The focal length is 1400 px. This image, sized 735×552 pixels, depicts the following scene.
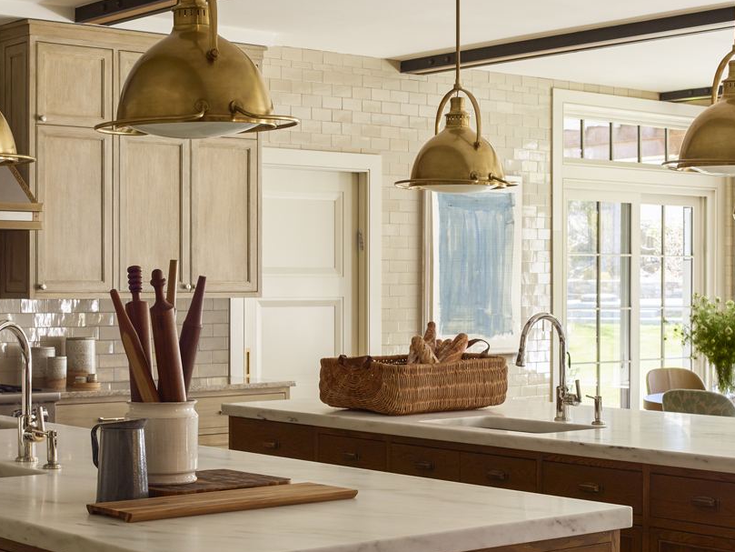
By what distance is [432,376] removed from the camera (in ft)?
18.5

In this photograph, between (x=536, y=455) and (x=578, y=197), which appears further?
(x=578, y=197)

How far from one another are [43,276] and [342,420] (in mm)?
2293

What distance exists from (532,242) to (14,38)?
152 inches

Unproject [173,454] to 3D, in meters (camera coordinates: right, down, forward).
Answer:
(-0.47, 0.43, 3.38)

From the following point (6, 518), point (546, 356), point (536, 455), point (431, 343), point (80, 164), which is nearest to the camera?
point (6, 518)

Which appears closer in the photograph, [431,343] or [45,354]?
[431,343]

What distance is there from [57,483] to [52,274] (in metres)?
3.63

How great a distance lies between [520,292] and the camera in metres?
9.44

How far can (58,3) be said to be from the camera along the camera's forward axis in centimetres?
718

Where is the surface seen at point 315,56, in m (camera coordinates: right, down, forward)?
(-0.31, -1.31, 8.50)

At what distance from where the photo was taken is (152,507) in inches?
122

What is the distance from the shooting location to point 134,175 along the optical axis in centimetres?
751

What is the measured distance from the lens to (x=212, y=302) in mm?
8127

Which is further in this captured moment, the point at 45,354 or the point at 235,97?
the point at 45,354

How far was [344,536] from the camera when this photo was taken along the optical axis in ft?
9.42

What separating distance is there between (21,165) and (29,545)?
173 inches

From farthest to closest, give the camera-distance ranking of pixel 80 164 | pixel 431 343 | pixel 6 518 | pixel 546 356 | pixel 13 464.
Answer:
pixel 546 356 > pixel 80 164 > pixel 431 343 > pixel 13 464 > pixel 6 518

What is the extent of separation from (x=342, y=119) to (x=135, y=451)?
5.58 meters

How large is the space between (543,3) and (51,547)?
481 cm

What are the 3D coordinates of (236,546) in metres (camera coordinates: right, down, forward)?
(-0.26, 0.54, 2.76)

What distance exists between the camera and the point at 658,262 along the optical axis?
10527 mm

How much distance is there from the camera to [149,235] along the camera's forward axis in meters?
7.56
